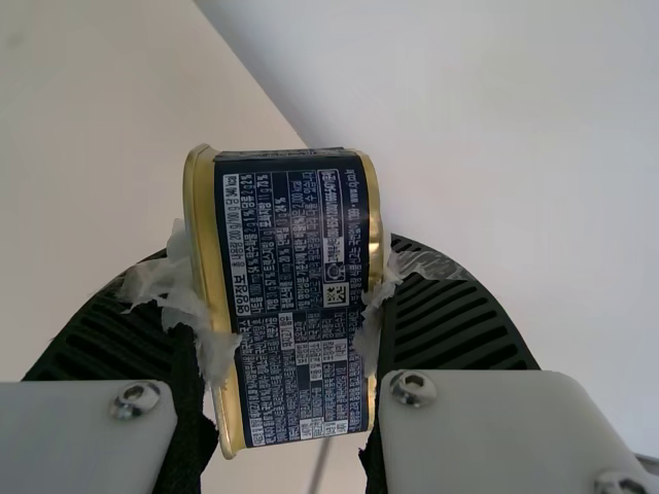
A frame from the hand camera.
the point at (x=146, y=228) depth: 441 millimeters
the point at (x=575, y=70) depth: 442 millimeters
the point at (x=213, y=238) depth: 99 millimeters
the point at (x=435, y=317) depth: 95 millimeters
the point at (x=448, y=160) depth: 625 millimeters
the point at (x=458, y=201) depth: 695 millimeters
